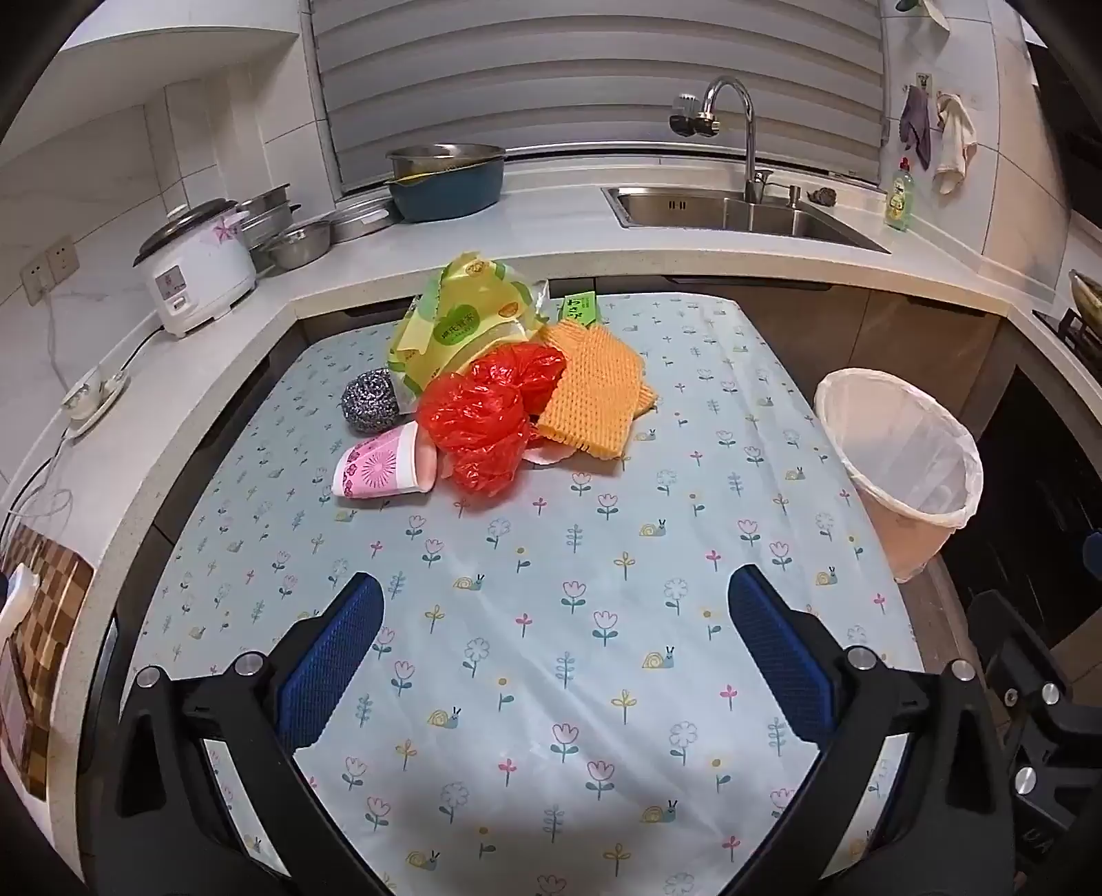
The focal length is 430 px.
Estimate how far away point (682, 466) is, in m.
0.336
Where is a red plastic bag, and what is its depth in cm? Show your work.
Position in the image: (534, 368)
Edge pixels: (493, 350), (554, 388)
Span in pixels = √((554 - 493)² + (388 - 350)²) = 72 px
Actual span ≈ 6.2 cm
Depth = focal length × actual span / span in pixels = 430 × 6.2 / 72 = 37.0 cm
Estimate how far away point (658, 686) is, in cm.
21.6
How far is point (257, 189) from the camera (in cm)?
85.4
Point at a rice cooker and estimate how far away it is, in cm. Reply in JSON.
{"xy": [212, 281], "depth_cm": 56.0}
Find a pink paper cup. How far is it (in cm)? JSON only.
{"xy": [396, 462], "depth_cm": 32.3}
